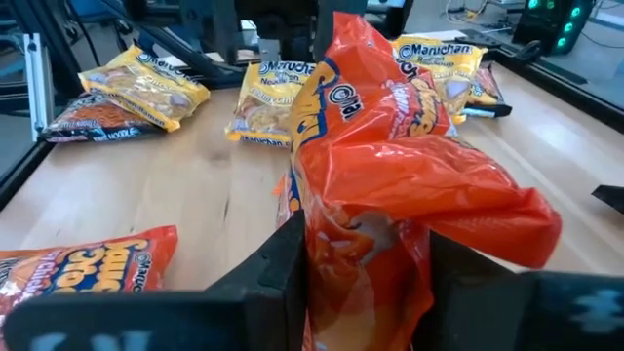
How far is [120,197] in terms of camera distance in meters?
0.33

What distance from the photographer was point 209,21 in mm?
191

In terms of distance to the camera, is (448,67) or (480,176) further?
(448,67)

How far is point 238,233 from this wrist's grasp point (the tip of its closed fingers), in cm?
19.7

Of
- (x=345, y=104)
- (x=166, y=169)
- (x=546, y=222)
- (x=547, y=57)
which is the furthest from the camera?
(x=547, y=57)

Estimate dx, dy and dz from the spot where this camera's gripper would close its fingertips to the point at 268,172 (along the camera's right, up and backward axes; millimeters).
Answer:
(-60, 23, -246)

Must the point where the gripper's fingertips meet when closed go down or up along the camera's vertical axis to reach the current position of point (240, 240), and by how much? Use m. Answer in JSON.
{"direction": "down", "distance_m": 0.038}

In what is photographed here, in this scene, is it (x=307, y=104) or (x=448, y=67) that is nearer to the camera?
(x=307, y=104)

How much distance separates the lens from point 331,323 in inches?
3.26

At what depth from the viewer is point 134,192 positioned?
336 millimetres

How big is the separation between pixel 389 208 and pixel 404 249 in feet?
0.05

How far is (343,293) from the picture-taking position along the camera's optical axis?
78 millimetres

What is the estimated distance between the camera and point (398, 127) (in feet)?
0.30

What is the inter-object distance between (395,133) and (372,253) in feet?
0.11

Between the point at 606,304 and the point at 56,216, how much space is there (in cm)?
39.9

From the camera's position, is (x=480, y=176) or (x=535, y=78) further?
(x=535, y=78)

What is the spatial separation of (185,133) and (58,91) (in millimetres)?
229

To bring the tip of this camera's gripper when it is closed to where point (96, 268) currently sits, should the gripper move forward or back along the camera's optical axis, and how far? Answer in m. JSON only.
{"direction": "forward", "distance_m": 0.101}

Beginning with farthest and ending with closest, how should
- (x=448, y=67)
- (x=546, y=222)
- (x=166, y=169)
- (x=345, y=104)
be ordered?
(x=448, y=67) → (x=166, y=169) → (x=345, y=104) → (x=546, y=222)

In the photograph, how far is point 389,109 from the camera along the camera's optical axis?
0.306ft

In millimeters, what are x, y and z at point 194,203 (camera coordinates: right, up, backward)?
(-119, -27, -319)

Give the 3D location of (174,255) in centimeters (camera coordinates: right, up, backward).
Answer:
(-11.8, -6.8, -27.0)

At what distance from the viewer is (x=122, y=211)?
314mm

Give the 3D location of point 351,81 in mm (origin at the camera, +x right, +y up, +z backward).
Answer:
(13, 32, -109)

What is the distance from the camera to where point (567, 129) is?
39.9 cm

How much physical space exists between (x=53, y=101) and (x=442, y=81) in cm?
53.5

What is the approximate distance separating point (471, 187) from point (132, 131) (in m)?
0.44
